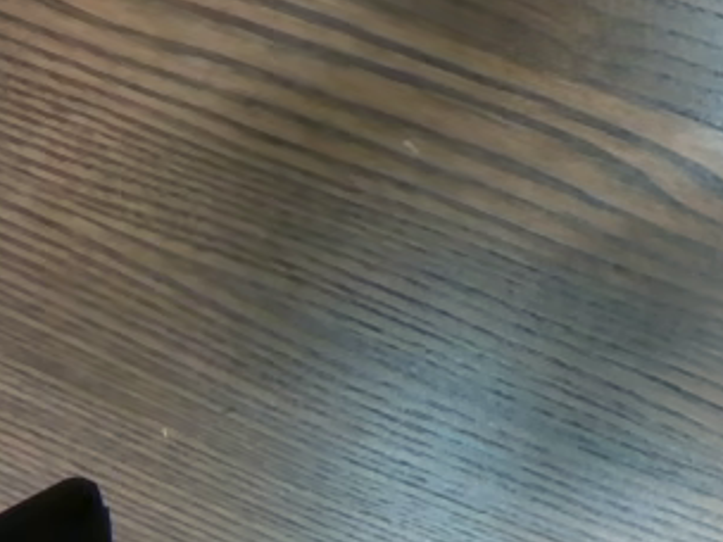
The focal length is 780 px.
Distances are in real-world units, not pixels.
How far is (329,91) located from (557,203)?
0.055 metres

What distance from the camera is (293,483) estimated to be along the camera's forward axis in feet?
0.669

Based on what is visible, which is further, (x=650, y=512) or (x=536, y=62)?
(x=650, y=512)

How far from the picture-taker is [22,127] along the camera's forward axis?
197mm

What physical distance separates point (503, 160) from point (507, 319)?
0.036m

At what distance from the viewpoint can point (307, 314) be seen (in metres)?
0.188

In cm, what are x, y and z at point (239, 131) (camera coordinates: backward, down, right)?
(-17.9, -3.1, -2.6)

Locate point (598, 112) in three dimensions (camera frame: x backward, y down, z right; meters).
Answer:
(-0.152, -0.033, 0.048)

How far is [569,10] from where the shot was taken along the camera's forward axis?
0.148m

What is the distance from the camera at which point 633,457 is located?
6.77 inches

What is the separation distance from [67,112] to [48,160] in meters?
0.013

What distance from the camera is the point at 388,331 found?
0.182 m

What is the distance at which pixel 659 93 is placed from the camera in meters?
0.147

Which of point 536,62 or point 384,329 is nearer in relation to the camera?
point 536,62

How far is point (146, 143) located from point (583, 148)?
0.100 m

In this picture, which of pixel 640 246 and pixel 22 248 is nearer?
pixel 640 246

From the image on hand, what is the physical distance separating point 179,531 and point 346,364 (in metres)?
0.072

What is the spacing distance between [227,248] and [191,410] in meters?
0.045

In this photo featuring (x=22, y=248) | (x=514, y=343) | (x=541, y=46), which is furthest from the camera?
(x=22, y=248)

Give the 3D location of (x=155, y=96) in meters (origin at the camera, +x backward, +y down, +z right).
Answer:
(-0.183, -0.039, -0.045)

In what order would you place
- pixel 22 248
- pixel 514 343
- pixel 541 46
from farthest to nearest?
pixel 22 248 > pixel 514 343 > pixel 541 46

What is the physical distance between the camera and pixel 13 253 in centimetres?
20.9

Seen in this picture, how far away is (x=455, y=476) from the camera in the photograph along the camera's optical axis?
188 mm
